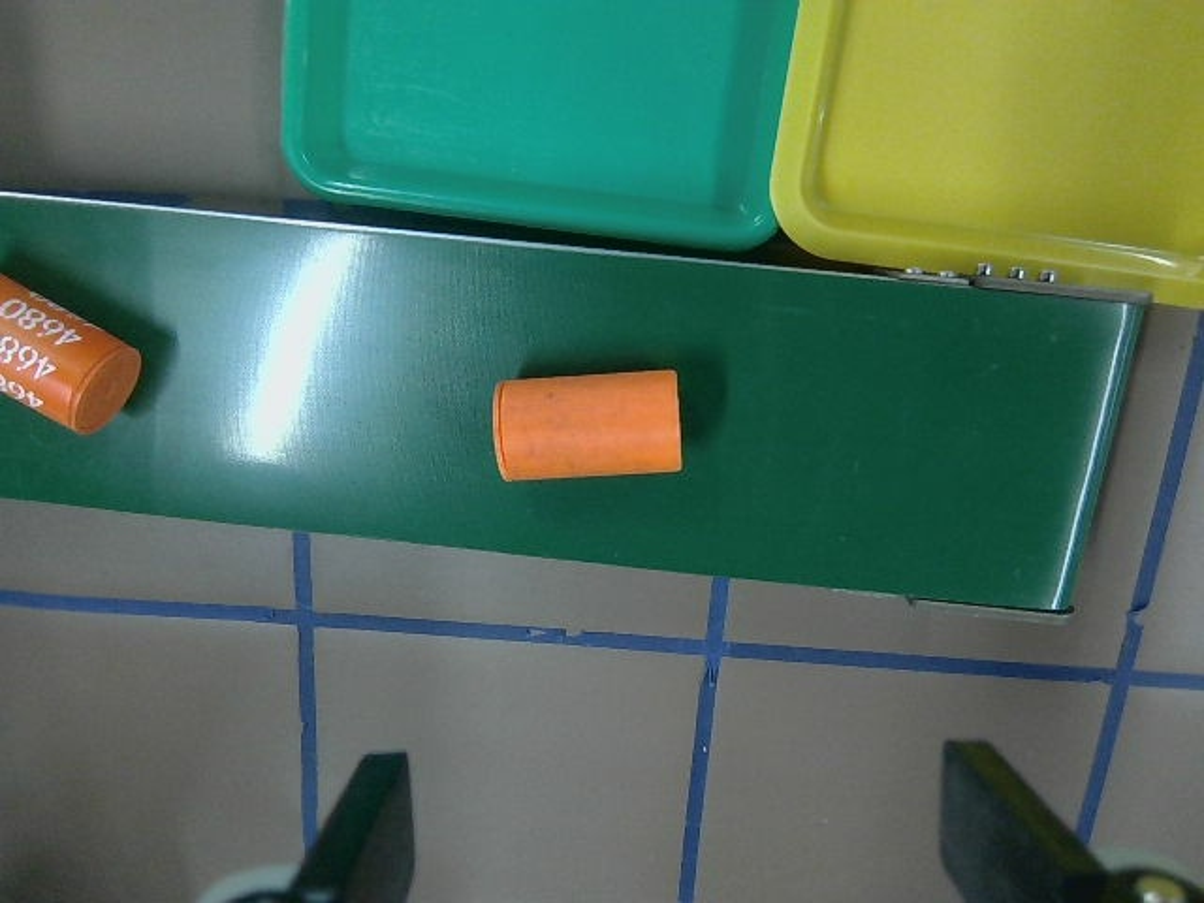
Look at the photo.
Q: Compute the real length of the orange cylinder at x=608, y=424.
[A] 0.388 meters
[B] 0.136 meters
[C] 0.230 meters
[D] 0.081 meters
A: D
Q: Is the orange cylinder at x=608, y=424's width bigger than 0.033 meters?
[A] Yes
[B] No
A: A
